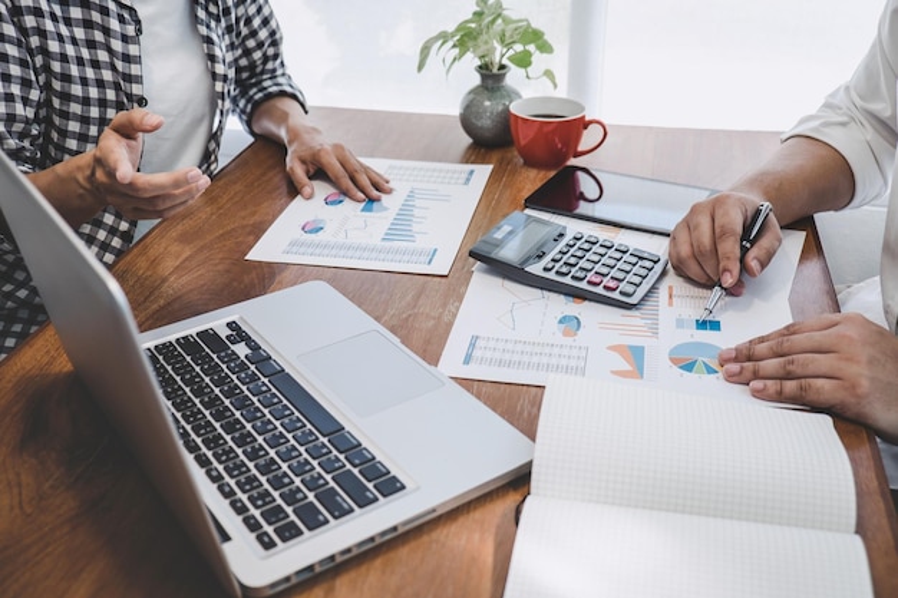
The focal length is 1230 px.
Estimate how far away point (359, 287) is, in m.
1.050
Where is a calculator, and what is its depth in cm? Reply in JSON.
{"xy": [568, 260], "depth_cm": 104.4}
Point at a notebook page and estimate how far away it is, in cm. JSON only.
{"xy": [692, 455], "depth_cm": 80.5}
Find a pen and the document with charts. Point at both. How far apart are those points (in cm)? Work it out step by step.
Pen: pixel (742, 251), depth ≈ 102.6 cm
Document with charts: pixel (614, 334), depth ≈ 97.3 cm
Offset in the image plane ≈ 13.2 cm
Depth offset = 102.6 - 97.3 = 5.3 cm
Total distance = sqrt(offset in the image plane^2 + depth offset^2) = sqrt(13.2^2 + 5.3^2) = 14.2 cm
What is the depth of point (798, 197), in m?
1.116
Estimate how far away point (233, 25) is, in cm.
135.7
